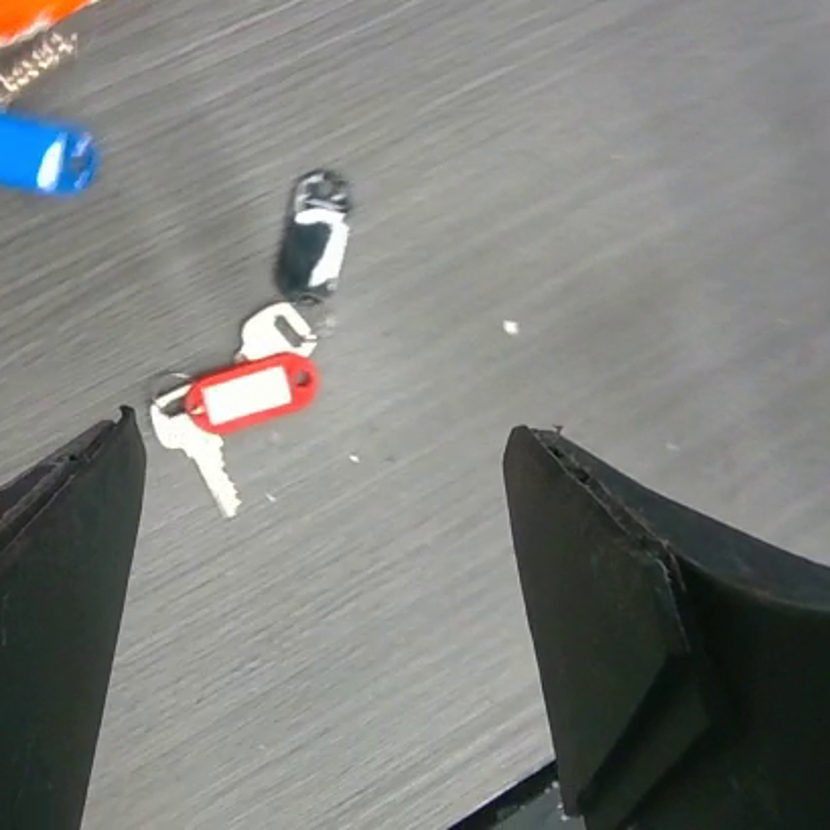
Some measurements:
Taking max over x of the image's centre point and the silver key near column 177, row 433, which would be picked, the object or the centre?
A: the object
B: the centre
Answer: B: the centre
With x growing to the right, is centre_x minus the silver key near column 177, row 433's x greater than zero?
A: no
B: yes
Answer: B: yes
